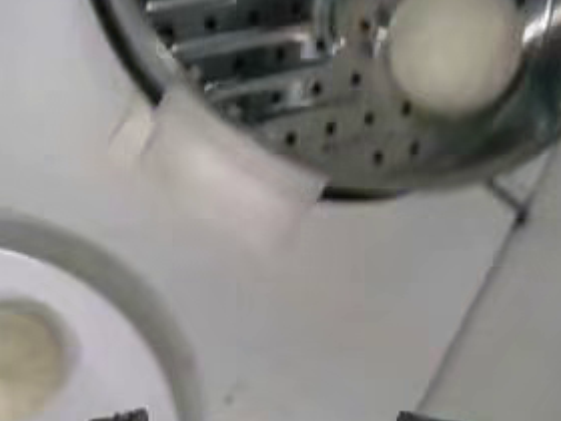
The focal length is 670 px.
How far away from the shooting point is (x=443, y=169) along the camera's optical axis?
34.6 centimetres

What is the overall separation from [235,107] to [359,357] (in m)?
0.256

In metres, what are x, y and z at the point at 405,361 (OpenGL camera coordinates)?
(0.102, -0.125, -0.543)

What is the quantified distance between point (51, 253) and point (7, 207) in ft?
0.143

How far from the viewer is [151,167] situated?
304 mm

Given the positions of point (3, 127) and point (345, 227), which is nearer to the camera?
point (3, 127)

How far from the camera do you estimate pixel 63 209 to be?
466mm

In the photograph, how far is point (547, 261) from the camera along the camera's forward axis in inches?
22.21

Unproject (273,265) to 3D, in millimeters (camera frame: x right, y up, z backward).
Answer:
(-6, -43, -512)

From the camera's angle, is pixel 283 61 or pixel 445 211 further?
pixel 445 211

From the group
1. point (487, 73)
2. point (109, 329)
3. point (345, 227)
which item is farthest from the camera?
point (345, 227)

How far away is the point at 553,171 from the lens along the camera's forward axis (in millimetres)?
582

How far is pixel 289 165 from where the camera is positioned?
0.304 meters

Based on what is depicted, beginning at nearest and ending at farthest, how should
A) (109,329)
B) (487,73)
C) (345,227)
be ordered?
1. (487,73)
2. (109,329)
3. (345,227)

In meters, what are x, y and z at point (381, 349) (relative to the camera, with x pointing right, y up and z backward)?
(0.081, -0.113, -0.537)

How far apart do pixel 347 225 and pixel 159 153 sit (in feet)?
0.848

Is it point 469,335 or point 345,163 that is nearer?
point 345,163

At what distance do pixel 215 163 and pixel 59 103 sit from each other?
21.7 cm

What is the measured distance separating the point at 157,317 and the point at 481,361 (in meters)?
0.271

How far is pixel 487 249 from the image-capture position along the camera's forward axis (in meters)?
0.573

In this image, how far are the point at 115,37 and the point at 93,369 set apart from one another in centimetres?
24.0

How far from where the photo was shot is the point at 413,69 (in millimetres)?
374

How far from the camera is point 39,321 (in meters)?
0.441
